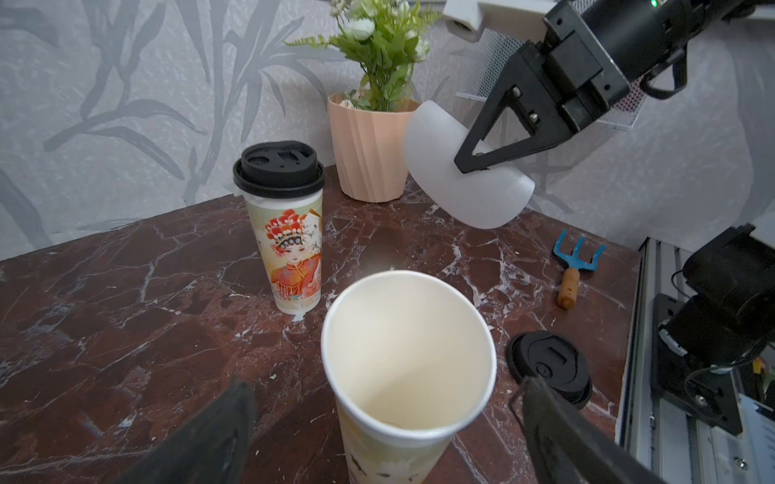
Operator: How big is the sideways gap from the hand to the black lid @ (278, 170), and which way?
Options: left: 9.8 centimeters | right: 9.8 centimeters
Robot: left: 9.8 centimeters
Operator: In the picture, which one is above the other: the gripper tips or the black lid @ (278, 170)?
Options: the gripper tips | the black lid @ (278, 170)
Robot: the black lid @ (278, 170)
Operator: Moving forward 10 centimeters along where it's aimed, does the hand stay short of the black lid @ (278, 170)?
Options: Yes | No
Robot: Yes
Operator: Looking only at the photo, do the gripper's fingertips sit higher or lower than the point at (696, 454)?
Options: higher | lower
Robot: higher
